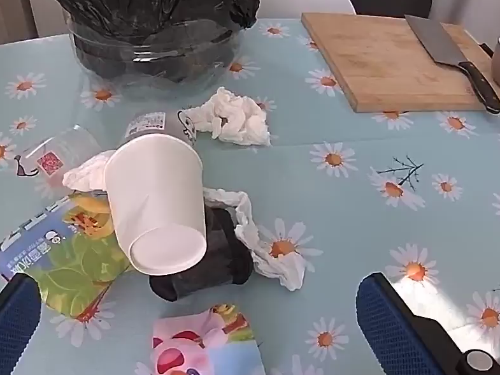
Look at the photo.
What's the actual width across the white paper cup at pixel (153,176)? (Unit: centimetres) 6.8
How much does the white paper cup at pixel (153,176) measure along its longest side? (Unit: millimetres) 107
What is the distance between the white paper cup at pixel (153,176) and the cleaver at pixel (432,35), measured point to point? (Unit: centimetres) 60.5
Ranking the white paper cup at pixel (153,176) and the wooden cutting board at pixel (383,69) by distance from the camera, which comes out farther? wooden cutting board
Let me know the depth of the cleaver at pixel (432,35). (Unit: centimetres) 58.9
